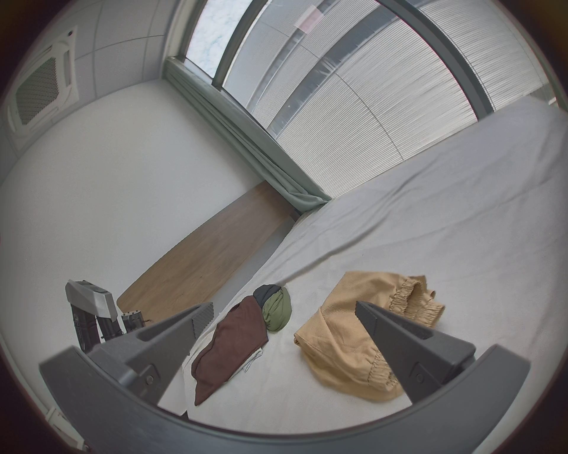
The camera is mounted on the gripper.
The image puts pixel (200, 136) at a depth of 117.7 centimeters.
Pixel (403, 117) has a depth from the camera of 64.3 centimeters.
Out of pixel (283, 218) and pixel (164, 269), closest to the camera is pixel (164, 269).
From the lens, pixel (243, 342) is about 40.9 centimeters away.
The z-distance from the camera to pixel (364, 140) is 85.5 centimeters.
